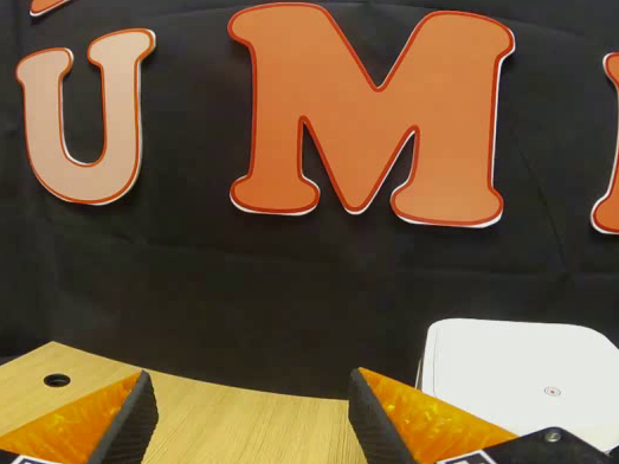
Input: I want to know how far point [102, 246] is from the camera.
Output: 56.0 centimeters
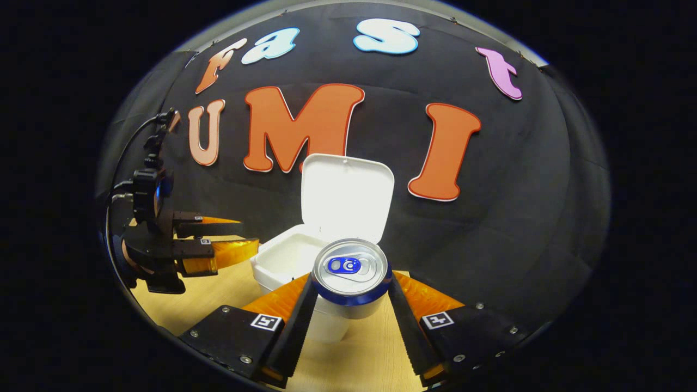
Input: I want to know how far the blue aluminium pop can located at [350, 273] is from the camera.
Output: 12.2 centimeters
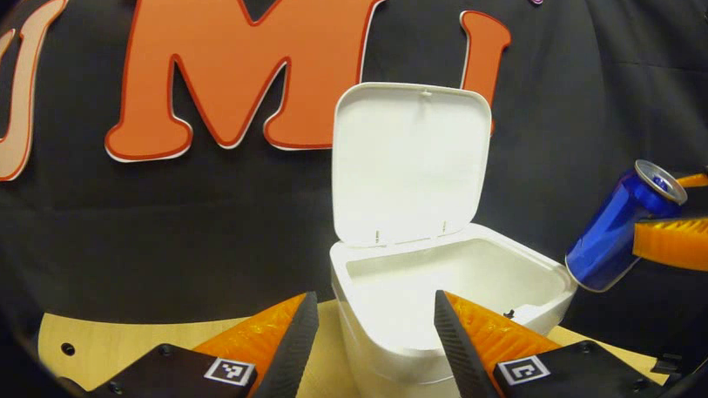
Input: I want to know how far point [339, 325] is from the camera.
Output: 48.6 centimeters
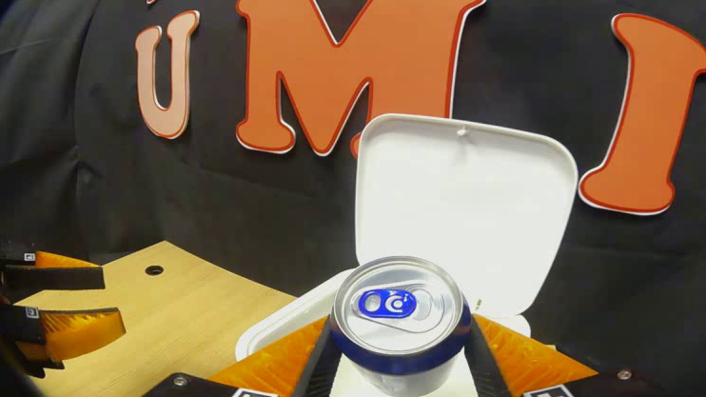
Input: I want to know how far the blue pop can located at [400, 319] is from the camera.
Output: 11.4 centimeters
